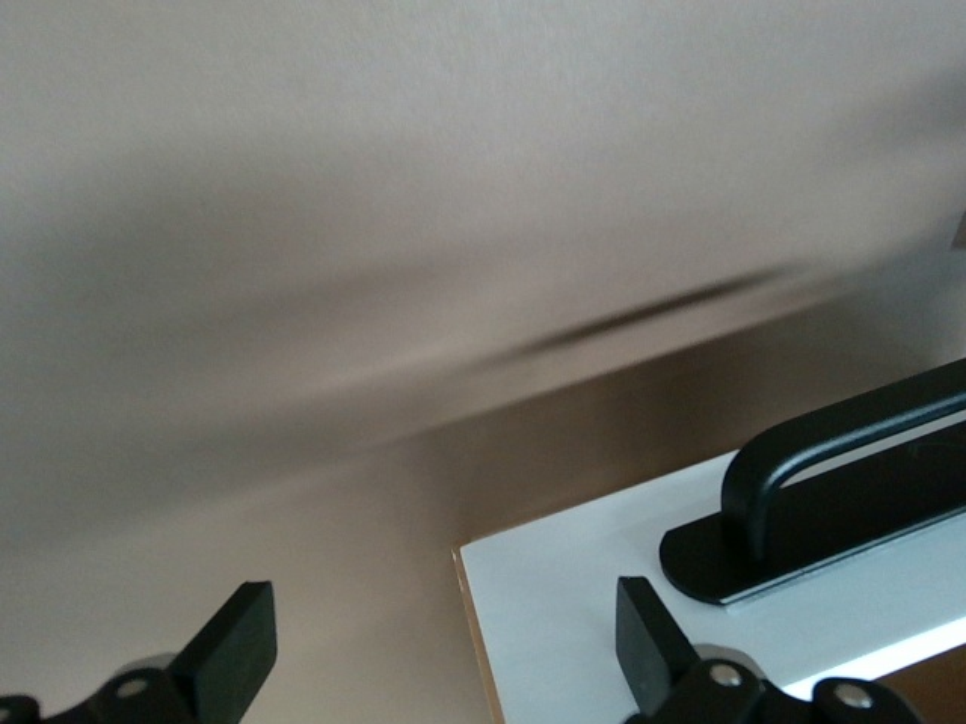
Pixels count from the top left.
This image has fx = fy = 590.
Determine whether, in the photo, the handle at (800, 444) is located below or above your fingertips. above
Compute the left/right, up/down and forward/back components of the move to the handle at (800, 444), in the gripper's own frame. right 11.6 centimeters, up 3.4 centimeters and forward 3.5 centimeters
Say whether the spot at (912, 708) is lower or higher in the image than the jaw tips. lower
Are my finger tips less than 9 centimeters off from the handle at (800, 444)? no
